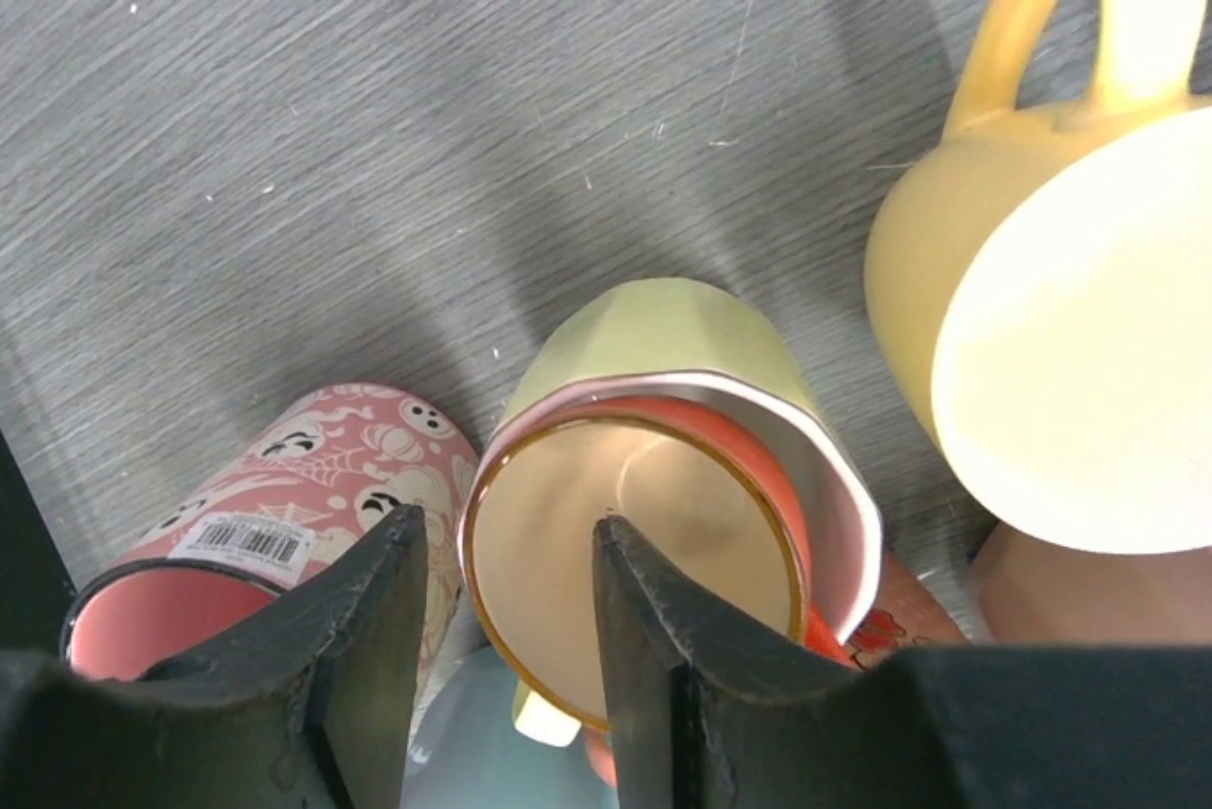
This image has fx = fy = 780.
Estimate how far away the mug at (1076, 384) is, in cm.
14.4
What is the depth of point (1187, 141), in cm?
11.9
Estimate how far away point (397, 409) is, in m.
0.253
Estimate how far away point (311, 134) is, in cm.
24.1
